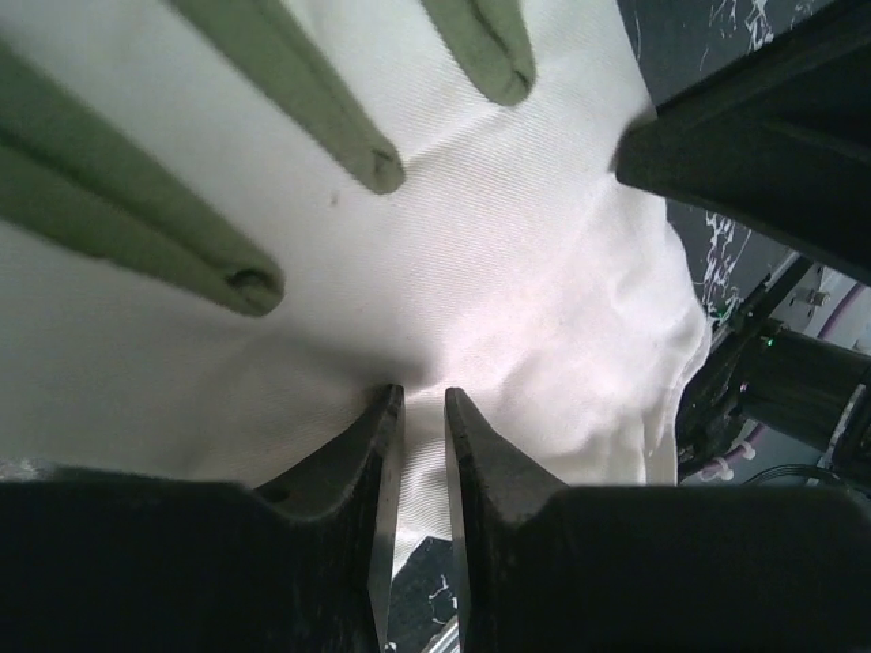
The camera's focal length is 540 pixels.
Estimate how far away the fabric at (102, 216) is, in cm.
9.2
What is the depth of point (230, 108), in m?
0.096
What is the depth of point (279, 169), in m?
0.104
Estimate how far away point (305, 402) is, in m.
0.128
